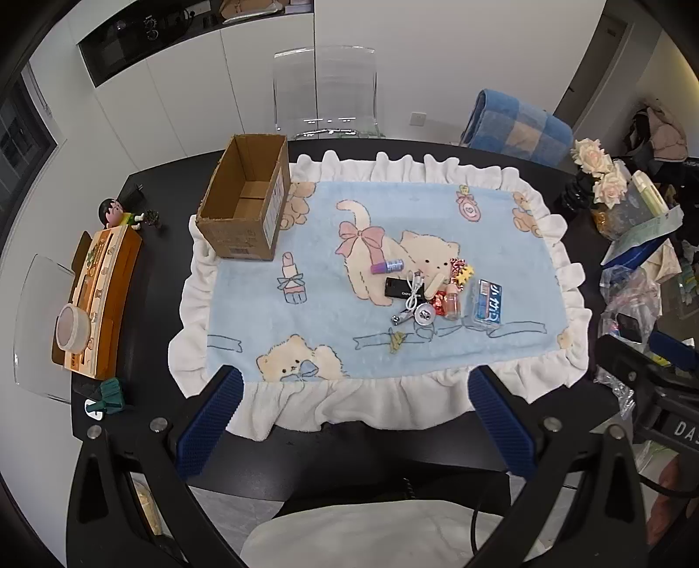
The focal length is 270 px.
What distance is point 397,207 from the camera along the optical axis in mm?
524

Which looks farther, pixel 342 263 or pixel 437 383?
pixel 342 263

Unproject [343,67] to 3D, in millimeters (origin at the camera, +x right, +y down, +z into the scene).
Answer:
(-60, -1048, 944)

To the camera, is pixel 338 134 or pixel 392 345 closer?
pixel 392 345

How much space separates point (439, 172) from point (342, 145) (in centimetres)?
24.8

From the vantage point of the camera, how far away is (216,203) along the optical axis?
0.387 metres

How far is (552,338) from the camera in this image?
1.401 ft

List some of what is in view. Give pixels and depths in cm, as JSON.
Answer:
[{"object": "open brown cardboard box", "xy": [245, 205], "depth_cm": 48.8}, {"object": "frilled blue cat-print cloth", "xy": [245, 306], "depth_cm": 42.4}]

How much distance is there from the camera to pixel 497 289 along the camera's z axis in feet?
1.421

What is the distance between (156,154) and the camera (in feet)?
3.904

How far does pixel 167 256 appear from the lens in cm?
46.6

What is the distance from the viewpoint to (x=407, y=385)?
391 millimetres

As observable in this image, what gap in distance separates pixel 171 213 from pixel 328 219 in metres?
0.388

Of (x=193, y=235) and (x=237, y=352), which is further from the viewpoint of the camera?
(x=193, y=235)

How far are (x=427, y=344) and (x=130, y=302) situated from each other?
0.601 metres

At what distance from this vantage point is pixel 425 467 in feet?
1.132

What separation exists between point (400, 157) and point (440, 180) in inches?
4.58

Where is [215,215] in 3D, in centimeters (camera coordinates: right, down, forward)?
(-23.5, -12.3, 39.3)
